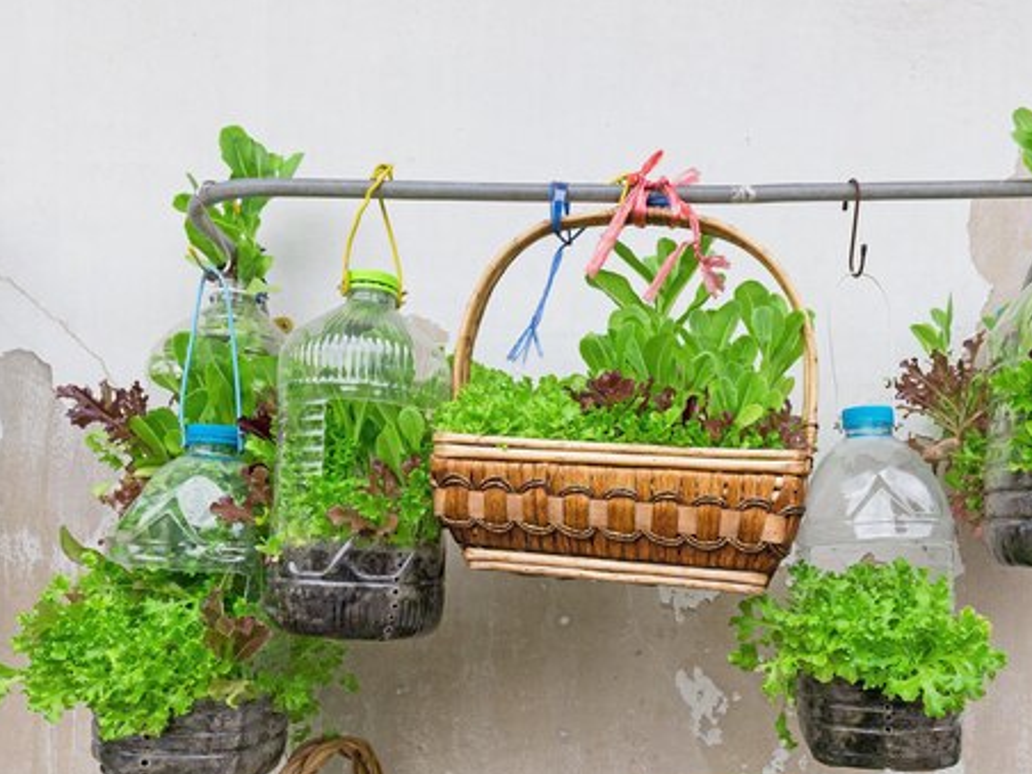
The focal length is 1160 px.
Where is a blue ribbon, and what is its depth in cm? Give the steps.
Location: (565, 243)
Endpoints: (523, 361), (567, 186)
Apparent size = √((567 - 523)² + (361 - 186)²) = 180 px
Physical size ≈ 17.0 cm
Depth = focal length × physical size / apparent size = 1160 × 17.0 / 180 = 109.6 cm
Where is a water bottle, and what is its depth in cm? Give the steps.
Location: (357, 473)
Endpoints: (352, 638), (361, 272)
Apparent size = √((361 - 352)² + (638 - 272)²) = 366 px
Physical size ≈ 33.1 cm
Depth = focal length × physical size / apparent size = 1160 × 33.1 / 366 = 104.9 cm
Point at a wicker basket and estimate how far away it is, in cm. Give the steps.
Location: (624, 482)
Endpoints: (432, 460), (802, 505)
Apparent size = √((802 - 432)² + (505 - 460)²) = 373 px
Physical size ≈ 31.6 cm
Depth = focal length × physical size / apparent size = 1160 × 31.6 / 373 = 98.3 cm
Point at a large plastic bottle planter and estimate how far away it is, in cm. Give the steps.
Location: (199, 752)
Endpoints: (101, 768), (286, 734)
Apparent size = √((286 - 101)² + (768 - 734)²) = 188 px
Physical size ≈ 17.2 cm
Depth = focal length × physical size / apparent size = 1160 × 17.2 / 188 = 106.1 cm
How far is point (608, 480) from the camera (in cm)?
97.9
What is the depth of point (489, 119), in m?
1.393
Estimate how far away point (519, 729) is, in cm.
132.7
